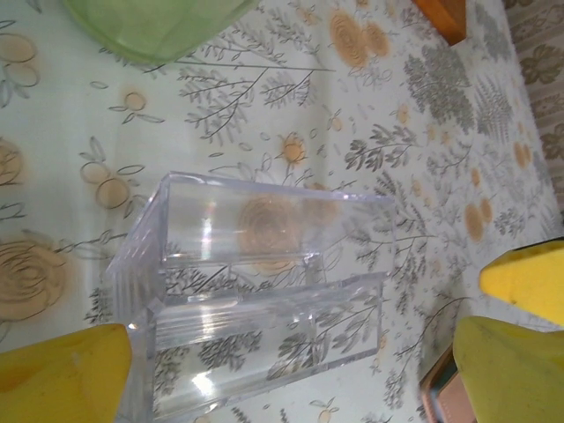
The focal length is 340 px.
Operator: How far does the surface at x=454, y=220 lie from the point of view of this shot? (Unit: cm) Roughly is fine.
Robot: 32cm.
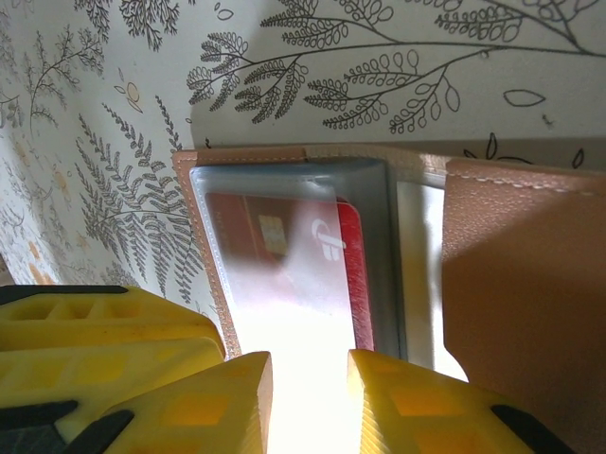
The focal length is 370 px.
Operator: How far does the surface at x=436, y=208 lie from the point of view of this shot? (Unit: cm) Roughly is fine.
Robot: 8cm.
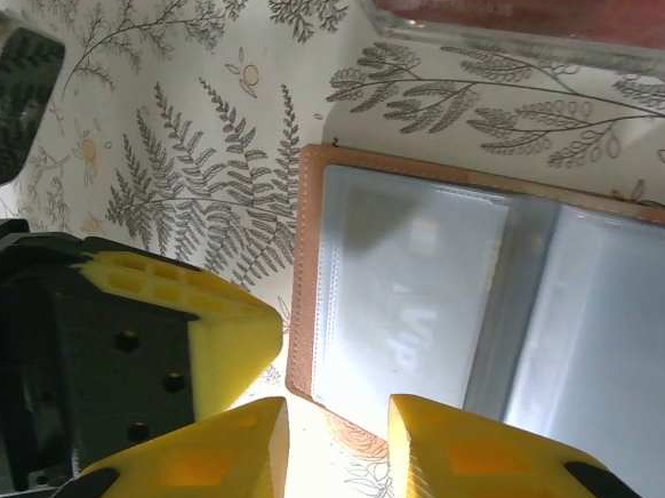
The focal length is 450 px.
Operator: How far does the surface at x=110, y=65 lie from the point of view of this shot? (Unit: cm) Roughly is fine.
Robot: 21cm.
